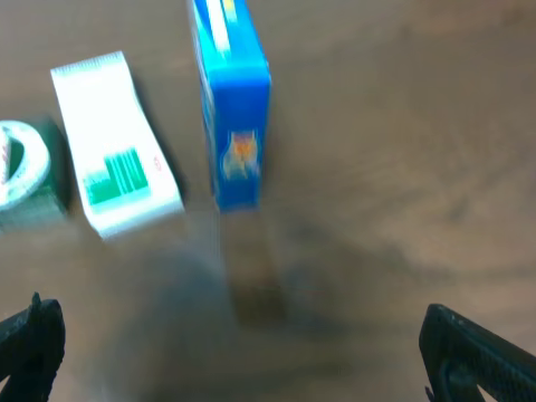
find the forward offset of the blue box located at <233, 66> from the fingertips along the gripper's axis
About 8 cm, forward only.
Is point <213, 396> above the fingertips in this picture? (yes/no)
No.
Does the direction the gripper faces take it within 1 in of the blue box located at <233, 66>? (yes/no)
no
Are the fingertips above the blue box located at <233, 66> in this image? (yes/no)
No.
